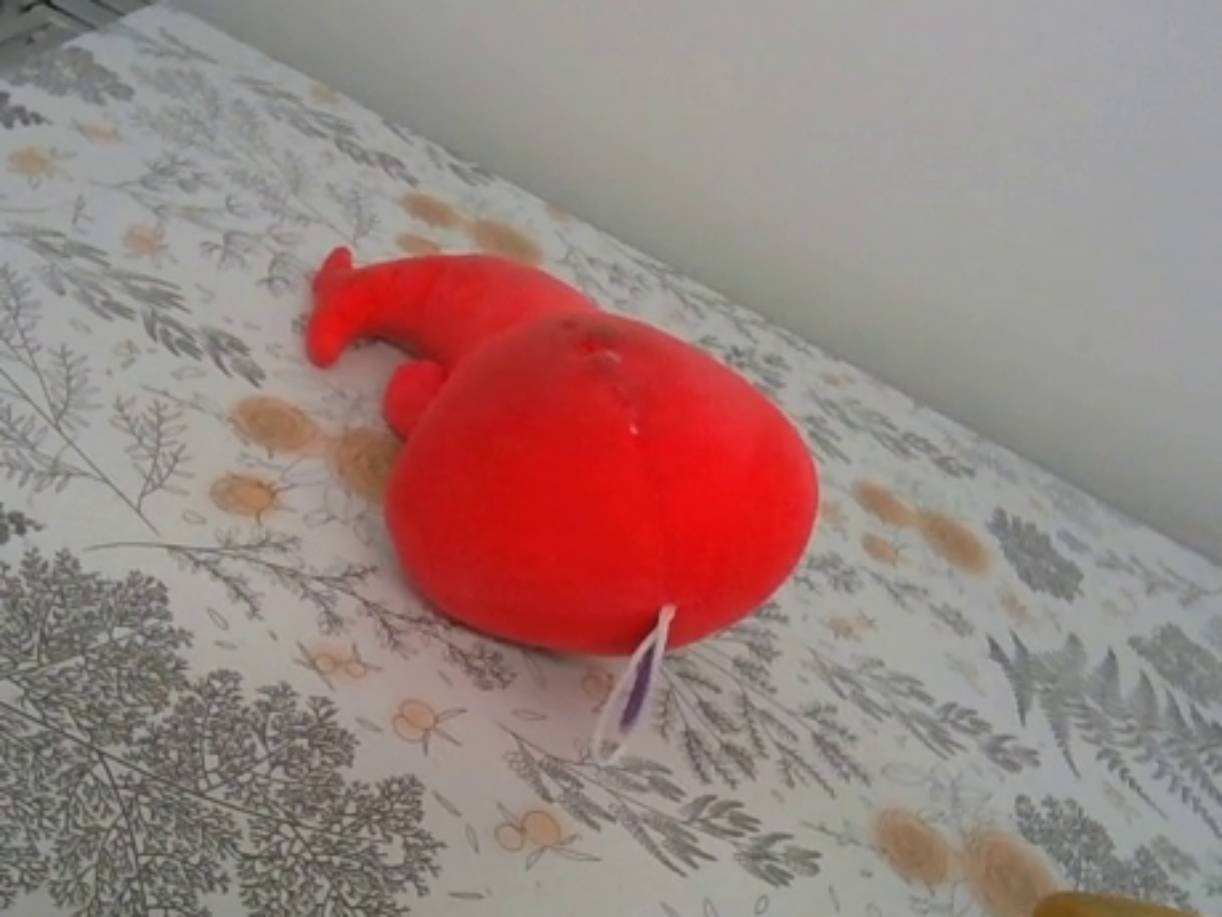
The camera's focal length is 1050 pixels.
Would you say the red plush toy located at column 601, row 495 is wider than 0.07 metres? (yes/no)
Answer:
yes
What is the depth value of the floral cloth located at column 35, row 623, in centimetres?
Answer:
27.5 centimetres
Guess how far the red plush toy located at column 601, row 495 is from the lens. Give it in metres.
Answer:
0.276 metres
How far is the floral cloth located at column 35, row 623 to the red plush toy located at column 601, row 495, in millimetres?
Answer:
153 millimetres
